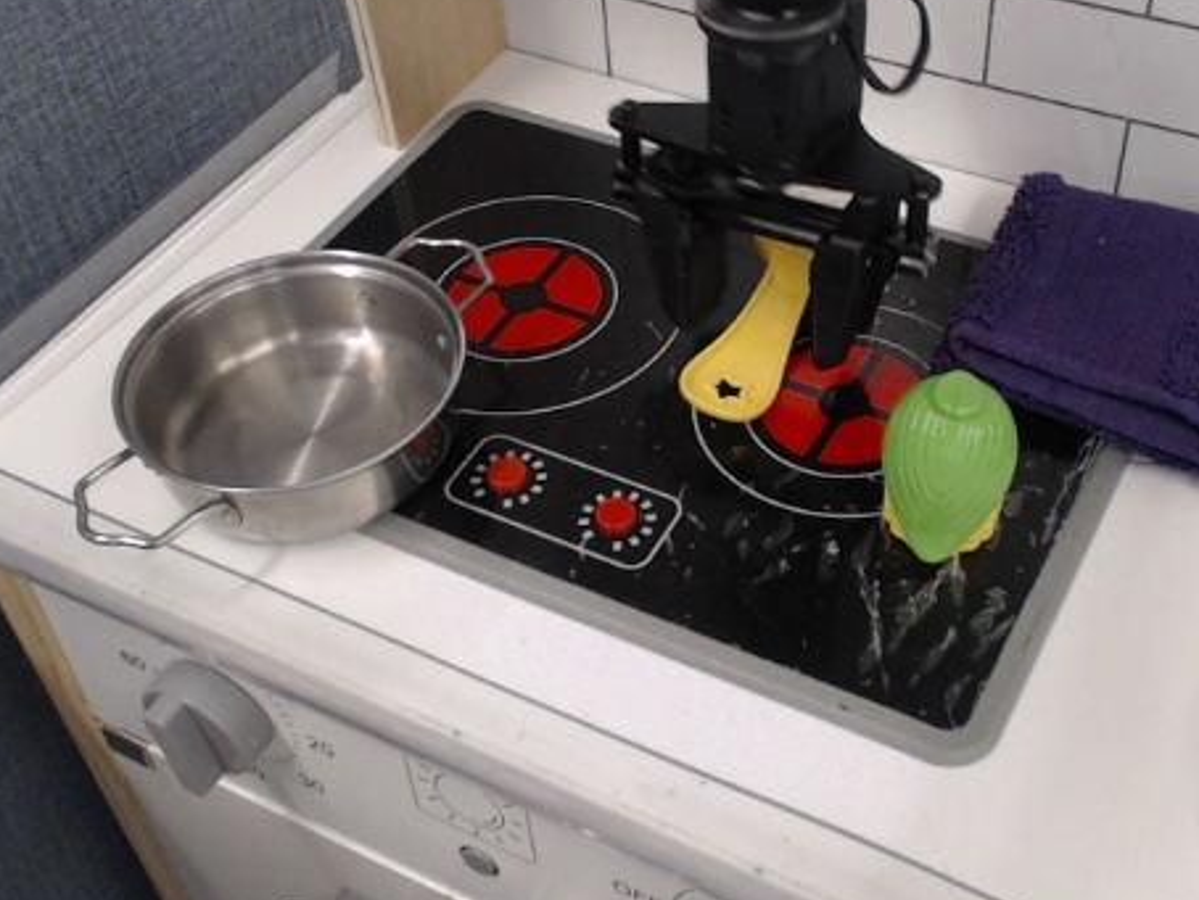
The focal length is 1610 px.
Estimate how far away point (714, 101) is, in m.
0.443
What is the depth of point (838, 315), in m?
0.466
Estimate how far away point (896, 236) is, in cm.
45.4
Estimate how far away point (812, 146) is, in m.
0.448
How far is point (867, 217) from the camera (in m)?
0.451
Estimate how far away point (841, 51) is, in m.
0.448
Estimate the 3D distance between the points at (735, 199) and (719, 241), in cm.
3.6
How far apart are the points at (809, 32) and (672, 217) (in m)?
0.079
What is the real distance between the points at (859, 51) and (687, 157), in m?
0.059
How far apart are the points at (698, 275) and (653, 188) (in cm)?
3.8
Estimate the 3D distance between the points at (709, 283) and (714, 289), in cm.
0.6
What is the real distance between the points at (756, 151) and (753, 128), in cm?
0.7
